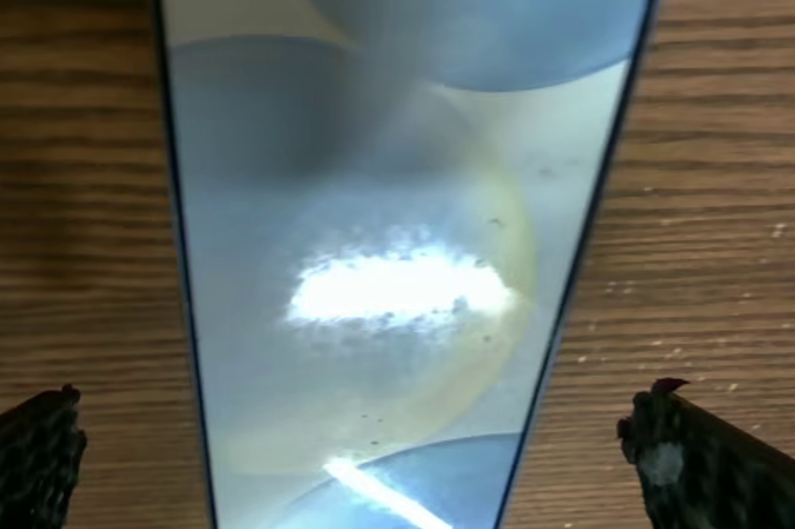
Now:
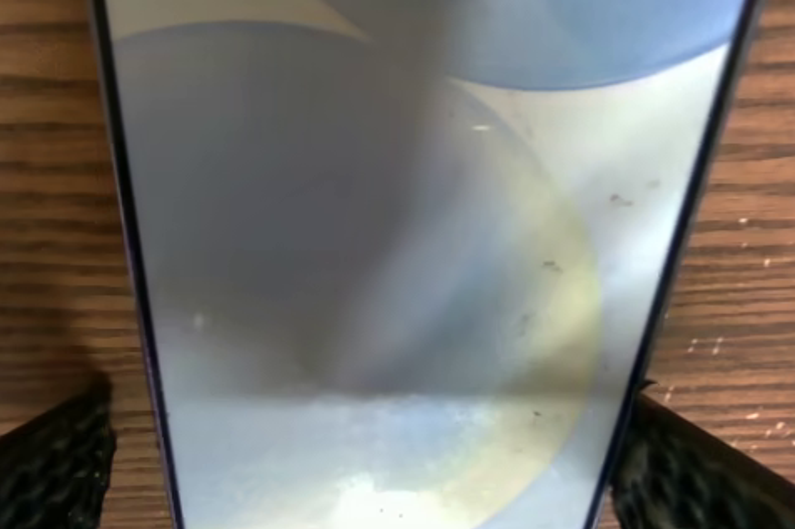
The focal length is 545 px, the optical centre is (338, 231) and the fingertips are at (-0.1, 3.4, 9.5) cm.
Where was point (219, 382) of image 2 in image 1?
[243, 313]
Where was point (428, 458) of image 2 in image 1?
[403, 374]
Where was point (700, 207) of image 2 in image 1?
[611, 180]
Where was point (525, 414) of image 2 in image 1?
[478, 339]
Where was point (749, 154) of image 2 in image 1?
[651, 138]
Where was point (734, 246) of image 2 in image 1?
[641, 208]
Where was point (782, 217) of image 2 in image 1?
[676, 187]
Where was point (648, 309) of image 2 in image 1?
[571, 258]
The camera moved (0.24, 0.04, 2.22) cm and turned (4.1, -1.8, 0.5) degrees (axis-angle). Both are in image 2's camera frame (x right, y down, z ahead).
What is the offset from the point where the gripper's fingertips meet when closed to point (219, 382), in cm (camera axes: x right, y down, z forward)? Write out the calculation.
Match in image 1: (243, 313)
Lens distortion: small
With the camera's turn undone = (243, 313) rotated by (-4.1, 1.8, -0.5) degrees = (260, 354)
Disparity in x = 260 - 219 = 41 px
Pixels from centre = 260 - 338 = -78 px
Depth = (focal length * move right - pixels from centre * move ahead) / disparity = (545 * 0.24 - (-78) * 2.22) / 41 = (130.8 - (-173.16)) / 41 = 303.96 / 41 = 7.4 cm
Right of the camera = (x - centre x) * depth / focal length = (219 - 338) * 7.4 / 545 = -1.6 cm
Down from the camera = (y - centre y) * depth / focal length = (382 - 231) * 7.4 / 545 = 2.1 cm
Offset = (right, down, depth) - fingertips = (-1.6, 2.1, 7.4) - (-0.1, 3.4, 9.5) = (-1.5, -1.3, -2.1) cm
Is that point where the fingertips would close? no
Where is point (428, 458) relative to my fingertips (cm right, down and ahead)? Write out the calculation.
Match in image 1: (403, 374)
Lens distortion: small
With the camera's turn undone = (403, 374) rotated by (-4.1, 1.8, -0.5) degrees = (424, 417)
Disparity in y = 417 - 458 = -41 px
Pixels from centre = 417 - 231 = 186 px
Depth = (focal length * move down - pixels from centre * move ahead) / disparity = (545 * 0.04 - 186 * 2.22) / (-41) = (21.8 - 412.92) / (-41) = -391.12 / (-41) = 9.5 cm
Right of the camera = (x - centre x) * depth / focal length = (428 - 338) * 9.5 / 545 = 1.6 cm
Down from the camera = (y - centre y) * depth / focal length = (458 - 231) * 9.5 / 545 = 4.0 cm
Offset = (right, down, depth) - fingertips = (1.6, 4.0, 9.5) - (-0.1, 3.4, 9.5) = (1.7, 0.6, 0.0) cm
Is that point where the fingertips would close? yes
